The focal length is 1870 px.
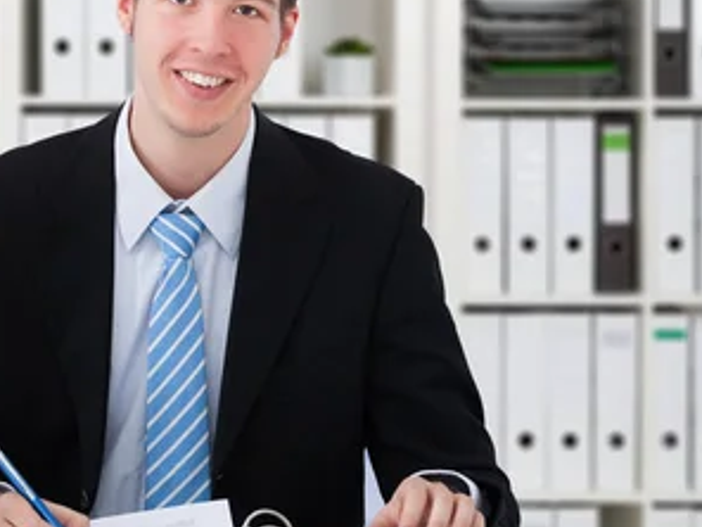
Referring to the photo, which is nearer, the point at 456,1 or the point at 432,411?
the point at 432,411

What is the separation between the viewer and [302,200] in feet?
6.76

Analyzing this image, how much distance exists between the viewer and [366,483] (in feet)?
6.96

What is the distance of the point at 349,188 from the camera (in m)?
2.11

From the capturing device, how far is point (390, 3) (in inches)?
149

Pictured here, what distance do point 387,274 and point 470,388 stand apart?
157 mm

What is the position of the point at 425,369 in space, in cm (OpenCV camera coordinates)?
(8, 11, 203)

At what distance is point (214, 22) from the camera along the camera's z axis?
1.96 metres

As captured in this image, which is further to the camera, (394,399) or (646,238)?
(646,238)

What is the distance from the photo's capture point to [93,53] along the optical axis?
11.9 feet

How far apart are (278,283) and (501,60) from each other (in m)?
1.85

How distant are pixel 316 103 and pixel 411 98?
0.19 metres

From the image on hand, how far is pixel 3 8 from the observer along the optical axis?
3583 millimetres

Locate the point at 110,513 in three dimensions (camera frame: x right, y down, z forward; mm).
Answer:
(-257, 268, 1991)

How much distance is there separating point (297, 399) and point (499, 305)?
5.98ft

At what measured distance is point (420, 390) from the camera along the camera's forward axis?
2015 mm

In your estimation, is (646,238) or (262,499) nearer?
(262,499)

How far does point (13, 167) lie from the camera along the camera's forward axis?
2.05m

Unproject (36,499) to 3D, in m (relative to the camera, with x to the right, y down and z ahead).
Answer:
(-0.27, 0.20, 1.61)

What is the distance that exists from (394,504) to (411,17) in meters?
2.11

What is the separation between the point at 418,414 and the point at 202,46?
0.45 metres
